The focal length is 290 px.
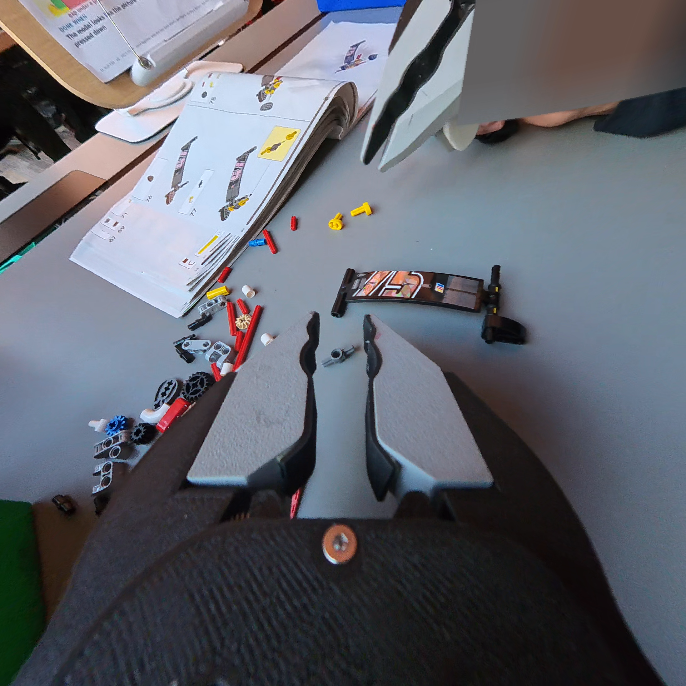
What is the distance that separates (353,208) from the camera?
254 millimetres

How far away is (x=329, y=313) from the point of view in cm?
20.6

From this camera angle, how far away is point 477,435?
0.073 m

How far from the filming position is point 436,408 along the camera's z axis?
0.081 metres

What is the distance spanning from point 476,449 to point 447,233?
0.623 feet

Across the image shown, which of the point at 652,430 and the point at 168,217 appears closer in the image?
the point at 652,430

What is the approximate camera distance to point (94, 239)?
308mm

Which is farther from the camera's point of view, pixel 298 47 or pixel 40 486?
pixel 298 47

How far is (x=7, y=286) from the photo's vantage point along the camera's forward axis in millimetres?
303

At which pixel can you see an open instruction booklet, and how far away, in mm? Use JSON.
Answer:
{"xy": [222, 178], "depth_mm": 287}

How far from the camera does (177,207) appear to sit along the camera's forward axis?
0.297 metres

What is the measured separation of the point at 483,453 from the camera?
6.9cm

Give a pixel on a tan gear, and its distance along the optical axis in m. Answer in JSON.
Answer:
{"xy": [243, 321], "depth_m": 0.217}

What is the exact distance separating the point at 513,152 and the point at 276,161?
21.0cm

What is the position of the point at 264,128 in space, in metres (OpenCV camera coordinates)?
(-0.078, -0.215, 0.288)

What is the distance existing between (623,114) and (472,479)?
0.320 m

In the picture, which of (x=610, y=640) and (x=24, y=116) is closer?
(x=610, y=640)

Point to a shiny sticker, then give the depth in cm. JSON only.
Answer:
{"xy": [416, 288], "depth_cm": 17.8}

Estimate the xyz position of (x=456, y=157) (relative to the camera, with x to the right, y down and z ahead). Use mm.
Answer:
(102, -167, 258)

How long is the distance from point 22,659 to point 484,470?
0.221 meters
